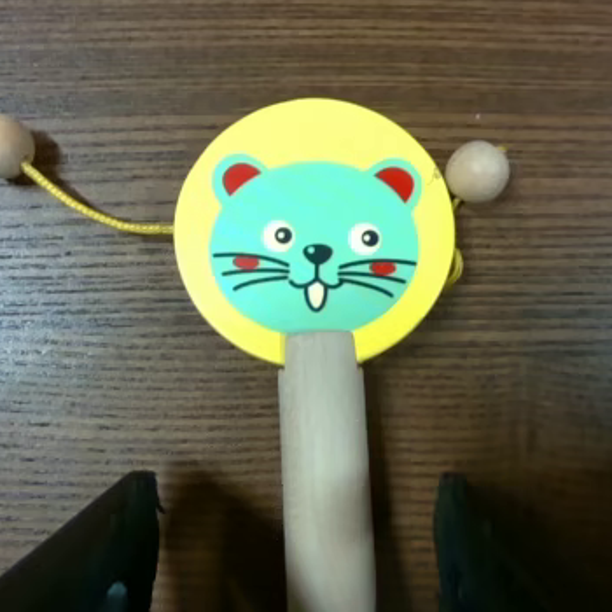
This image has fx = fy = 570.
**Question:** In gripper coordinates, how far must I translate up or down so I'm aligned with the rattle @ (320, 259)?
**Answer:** up by 3.4 cm

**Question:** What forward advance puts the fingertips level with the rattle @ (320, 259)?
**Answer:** 2.2 cm

